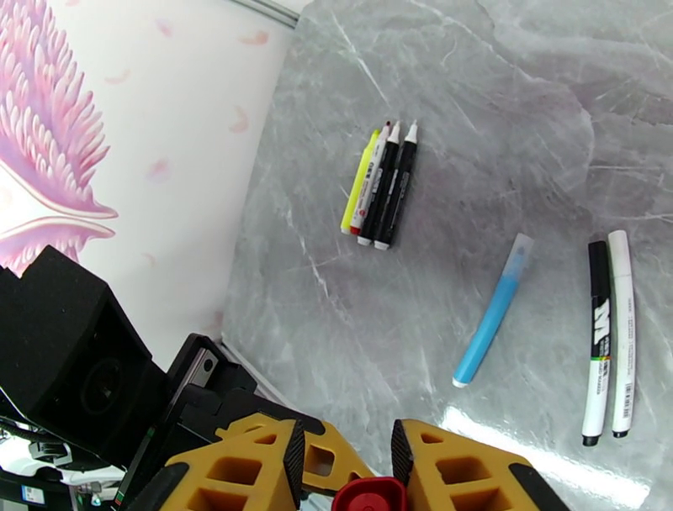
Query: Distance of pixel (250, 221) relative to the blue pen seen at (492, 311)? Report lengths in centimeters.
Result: 45.7 centimeters
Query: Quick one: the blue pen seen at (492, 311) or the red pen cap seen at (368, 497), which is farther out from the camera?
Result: The blue pen
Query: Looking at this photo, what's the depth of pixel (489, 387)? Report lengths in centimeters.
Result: 25.9 centimeters
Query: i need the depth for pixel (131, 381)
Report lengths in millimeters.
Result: 87 millimeters
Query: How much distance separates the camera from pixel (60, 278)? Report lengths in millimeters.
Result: 65 millimeters
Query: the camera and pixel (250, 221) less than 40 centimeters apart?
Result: No
